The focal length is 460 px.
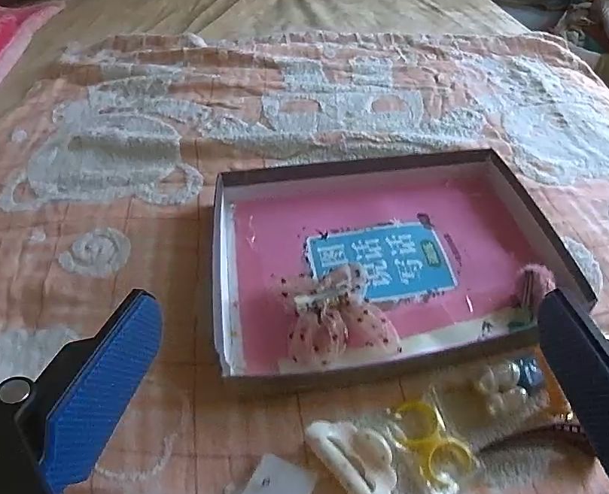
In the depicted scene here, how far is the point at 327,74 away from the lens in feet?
2.23

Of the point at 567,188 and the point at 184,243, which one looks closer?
the point at 184,243

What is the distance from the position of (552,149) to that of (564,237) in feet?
0.57

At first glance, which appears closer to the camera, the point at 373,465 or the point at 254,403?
the point at 373,465

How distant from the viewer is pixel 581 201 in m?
0.47

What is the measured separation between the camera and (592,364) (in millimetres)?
81

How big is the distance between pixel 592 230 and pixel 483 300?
0.569 ft

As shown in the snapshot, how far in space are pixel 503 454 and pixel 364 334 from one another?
0.14m

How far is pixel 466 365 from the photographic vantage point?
35.1cm

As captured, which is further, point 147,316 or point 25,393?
point 147,316

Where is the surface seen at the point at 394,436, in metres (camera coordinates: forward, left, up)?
(0.314, -0.062, -0.140)

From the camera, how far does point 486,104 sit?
621mm

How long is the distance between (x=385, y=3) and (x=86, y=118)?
70.9 cm

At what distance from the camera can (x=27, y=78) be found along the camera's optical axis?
70.2 cm

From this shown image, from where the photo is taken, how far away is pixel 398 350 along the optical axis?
1.151ft

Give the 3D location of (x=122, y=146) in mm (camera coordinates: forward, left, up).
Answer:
(540, 230, 118)

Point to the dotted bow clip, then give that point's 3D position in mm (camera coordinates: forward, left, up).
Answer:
(340, 324), at (342, -26, -58)

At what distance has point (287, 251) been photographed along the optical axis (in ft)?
1.42
